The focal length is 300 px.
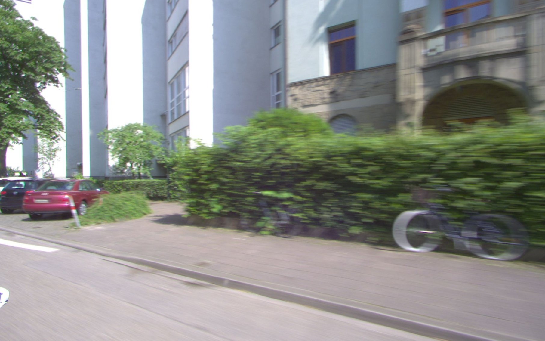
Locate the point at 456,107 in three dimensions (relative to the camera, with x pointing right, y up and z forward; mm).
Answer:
(6121, 2002, 9917)

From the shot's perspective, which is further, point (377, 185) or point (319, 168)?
point (319, 168)

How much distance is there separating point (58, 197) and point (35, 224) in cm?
104

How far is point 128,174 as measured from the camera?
21.9 metres

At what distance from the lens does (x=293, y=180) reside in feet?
22.0

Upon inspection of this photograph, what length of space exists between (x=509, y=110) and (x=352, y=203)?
676 cm

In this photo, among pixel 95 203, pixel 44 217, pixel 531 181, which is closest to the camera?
pixel 531 181

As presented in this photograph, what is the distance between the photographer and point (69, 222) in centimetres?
964

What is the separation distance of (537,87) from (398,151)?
507 cm

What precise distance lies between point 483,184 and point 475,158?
1.39ft

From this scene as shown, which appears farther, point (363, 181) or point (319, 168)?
point (319, 168)

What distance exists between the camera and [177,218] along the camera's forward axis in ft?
32.8

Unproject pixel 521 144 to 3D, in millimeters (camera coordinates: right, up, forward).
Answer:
(3866, 387, 4617)

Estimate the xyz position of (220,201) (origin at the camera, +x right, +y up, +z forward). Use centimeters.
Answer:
(-141, -80, 790)

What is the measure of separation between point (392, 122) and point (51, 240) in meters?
11.3

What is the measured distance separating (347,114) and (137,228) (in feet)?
29.1

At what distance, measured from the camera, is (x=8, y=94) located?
17.4 metres

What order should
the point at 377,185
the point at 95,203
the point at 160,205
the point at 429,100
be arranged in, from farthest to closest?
the point at 160,205 → the point at 95,203 → the point at 429,100 → the point at 377,185

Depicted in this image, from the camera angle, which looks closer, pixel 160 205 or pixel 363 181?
pixel 363 181

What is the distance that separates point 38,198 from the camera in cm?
1000

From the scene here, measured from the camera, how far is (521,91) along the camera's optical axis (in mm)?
7752

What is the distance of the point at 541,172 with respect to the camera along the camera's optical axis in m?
4.47

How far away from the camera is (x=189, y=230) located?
764cm
